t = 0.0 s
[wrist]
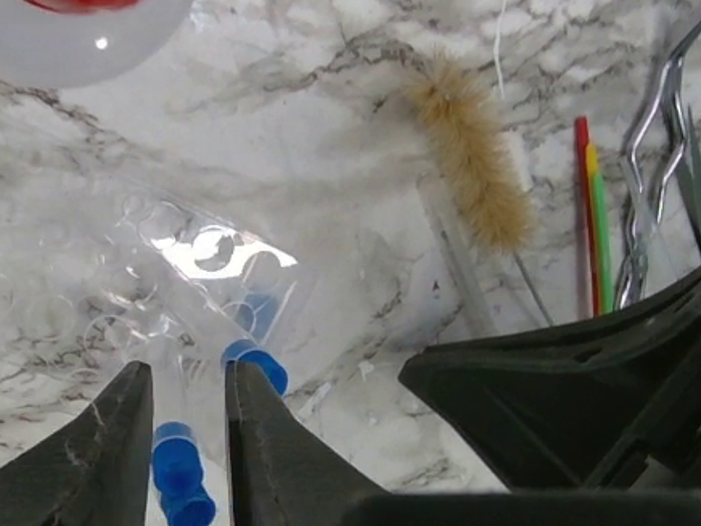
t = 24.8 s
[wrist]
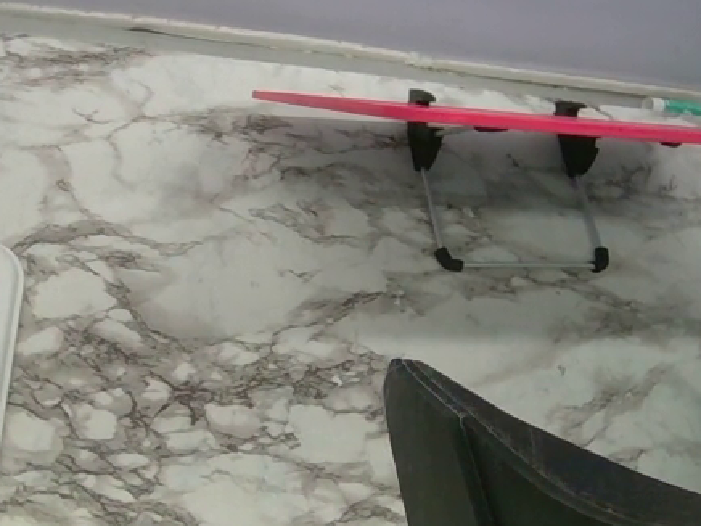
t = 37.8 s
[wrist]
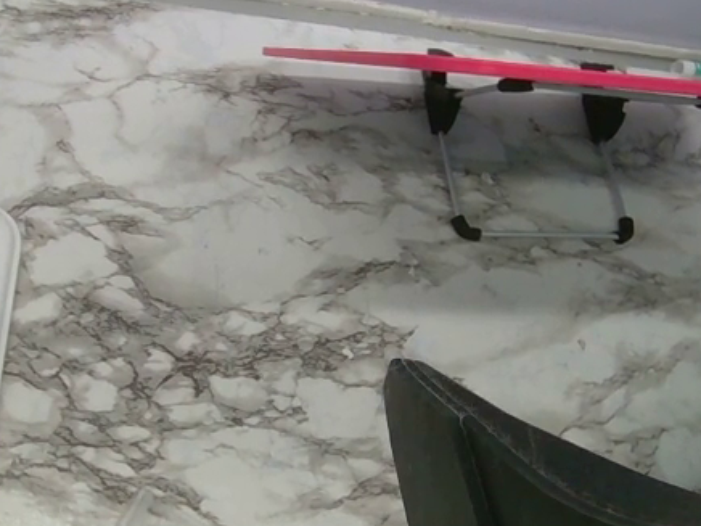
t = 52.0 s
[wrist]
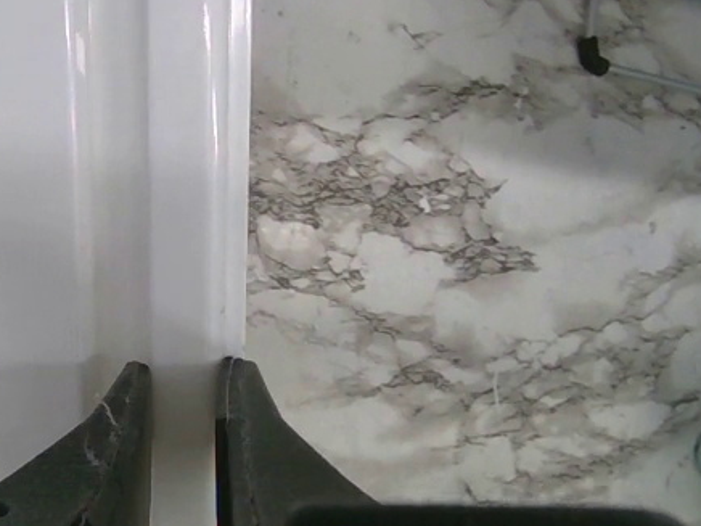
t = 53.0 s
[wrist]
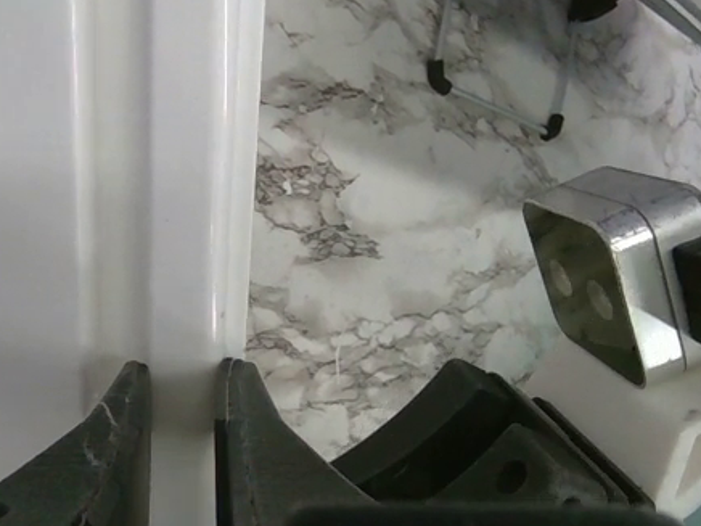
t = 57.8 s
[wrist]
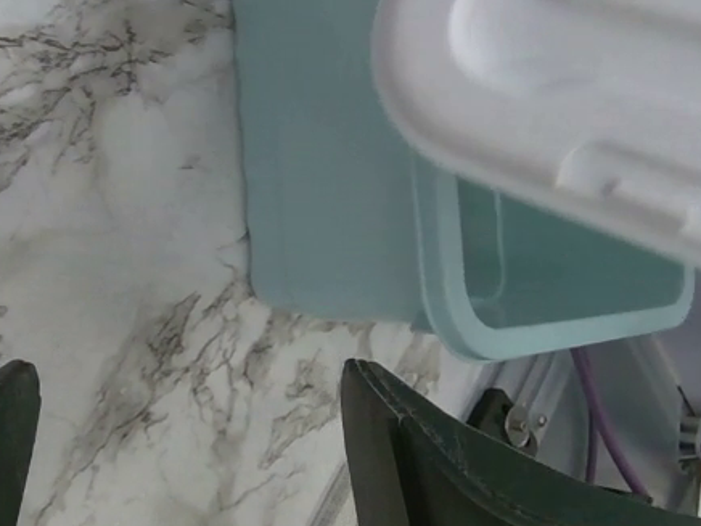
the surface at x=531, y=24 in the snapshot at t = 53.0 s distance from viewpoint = 0.567m
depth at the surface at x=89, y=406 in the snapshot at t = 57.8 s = 0.299m
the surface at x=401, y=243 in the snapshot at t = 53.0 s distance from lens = 0.487m
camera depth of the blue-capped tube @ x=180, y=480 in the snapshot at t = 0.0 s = 0.177m
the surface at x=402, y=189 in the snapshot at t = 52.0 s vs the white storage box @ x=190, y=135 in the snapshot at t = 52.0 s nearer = The white storage box @ x=190, y=135 in the snapshot at t = 52.0 s
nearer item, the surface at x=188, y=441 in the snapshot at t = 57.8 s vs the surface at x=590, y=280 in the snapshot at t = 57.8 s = The surface at x=188, y=441 in the snapshot at t = 57.8 s
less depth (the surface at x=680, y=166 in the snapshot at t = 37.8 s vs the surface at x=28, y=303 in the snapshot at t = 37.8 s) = The surface at x=28, y=303 in the snapshot at t = 37.8 s
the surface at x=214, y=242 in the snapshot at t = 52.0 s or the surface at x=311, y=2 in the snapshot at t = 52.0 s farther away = The surface at x=311, y=2 in the snapshot at t = 52.0 s
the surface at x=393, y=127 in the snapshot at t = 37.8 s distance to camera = 0.594m
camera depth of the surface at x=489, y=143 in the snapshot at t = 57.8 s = 0.155m
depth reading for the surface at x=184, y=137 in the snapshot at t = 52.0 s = 0.127m
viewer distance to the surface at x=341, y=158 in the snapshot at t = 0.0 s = 0.268m
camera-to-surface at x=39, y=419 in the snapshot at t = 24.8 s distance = 0.427m
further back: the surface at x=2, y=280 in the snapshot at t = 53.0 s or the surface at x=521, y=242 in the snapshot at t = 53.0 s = The surface at x=521, y=242 in the snapshot at t = 53.0 s
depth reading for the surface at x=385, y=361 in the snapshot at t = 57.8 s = 0.445m
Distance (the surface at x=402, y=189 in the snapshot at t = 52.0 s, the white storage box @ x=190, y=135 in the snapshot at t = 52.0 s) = 0.256m
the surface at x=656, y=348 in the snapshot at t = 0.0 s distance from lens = 0.218m
